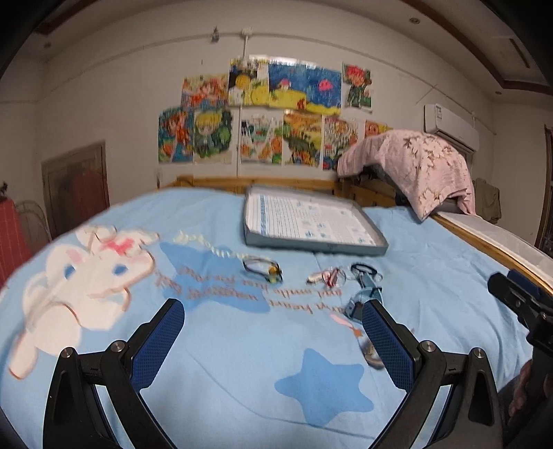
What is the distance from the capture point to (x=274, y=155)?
1.297 metres

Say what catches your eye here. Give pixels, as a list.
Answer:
- watch (359,302)
- clip (369,352)

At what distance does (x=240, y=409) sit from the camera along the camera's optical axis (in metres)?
0.142

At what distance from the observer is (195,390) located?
14.9cm

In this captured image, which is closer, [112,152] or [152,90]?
[152,90]

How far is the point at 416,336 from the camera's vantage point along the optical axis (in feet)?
0.727

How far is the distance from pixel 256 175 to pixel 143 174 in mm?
793

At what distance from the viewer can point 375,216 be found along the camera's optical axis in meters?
0.652

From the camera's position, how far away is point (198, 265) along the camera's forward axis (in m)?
0.331

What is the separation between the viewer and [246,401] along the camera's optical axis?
0.149m

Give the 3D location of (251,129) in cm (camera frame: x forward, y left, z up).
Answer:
(121.1, 13.5, 70.2)

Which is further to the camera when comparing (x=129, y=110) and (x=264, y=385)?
(x=129, y=110)

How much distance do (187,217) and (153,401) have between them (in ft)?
1.268

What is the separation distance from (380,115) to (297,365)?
1.680 metres

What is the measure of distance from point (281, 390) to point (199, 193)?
53.4 cm

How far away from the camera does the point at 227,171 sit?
1.301m

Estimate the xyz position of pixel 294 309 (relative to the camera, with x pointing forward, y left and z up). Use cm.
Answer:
(28.0, -2.9, -9.4)

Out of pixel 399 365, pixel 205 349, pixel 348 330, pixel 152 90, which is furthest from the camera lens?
pixel 152 90
